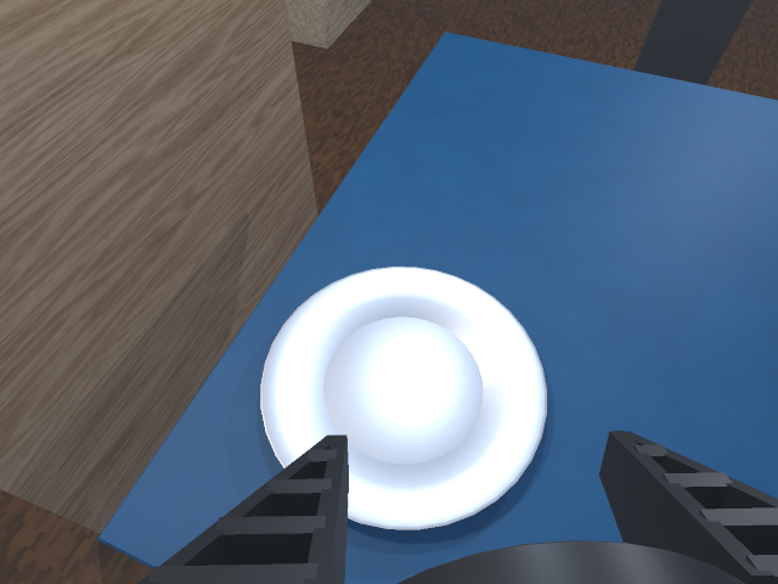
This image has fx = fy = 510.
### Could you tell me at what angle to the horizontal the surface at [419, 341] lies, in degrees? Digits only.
0

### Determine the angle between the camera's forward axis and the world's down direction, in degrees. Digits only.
36

